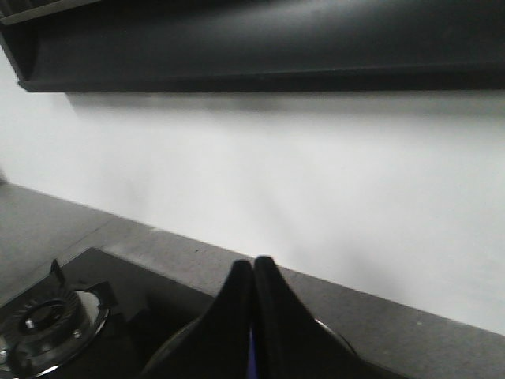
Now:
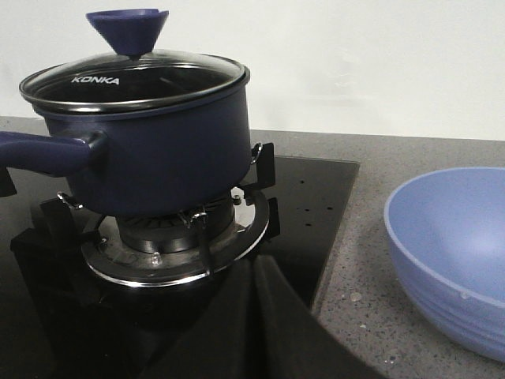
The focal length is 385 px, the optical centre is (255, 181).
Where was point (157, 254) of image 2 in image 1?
out of view
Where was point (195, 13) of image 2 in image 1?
[304, 180]
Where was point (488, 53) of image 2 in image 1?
out of view
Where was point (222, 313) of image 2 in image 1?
on the gripper
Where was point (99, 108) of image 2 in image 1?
out of view
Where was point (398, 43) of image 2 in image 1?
out of view
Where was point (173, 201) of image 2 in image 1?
out of view
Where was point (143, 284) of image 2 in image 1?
out of view
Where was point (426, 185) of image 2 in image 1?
out of view
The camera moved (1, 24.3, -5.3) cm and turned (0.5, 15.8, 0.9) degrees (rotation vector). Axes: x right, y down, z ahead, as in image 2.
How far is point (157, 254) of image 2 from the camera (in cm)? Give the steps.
In image 1: out of view, so can't triangulate
Depth by eye ~ 33.1 cm
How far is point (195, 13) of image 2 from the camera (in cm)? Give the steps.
In image 1: (304, 180)
Lens distortion: small
With the camera's turn undone = (304, 180) rotated by (-0.5, -15.8, -0.9) degrees = (197, 183)
Disparity in y = 183 - 13 = 170 px
Pixels from centre = 183 - 181 = 2 px
Depth = (focal length * move down - pixels from centre * move ahead) / disparity = (385 * 24.3 - 2 * (-5.3)) / 170 = (9355.5 - (-10.6)) / 170 = 9366.1 / 170 = 55.1 cm
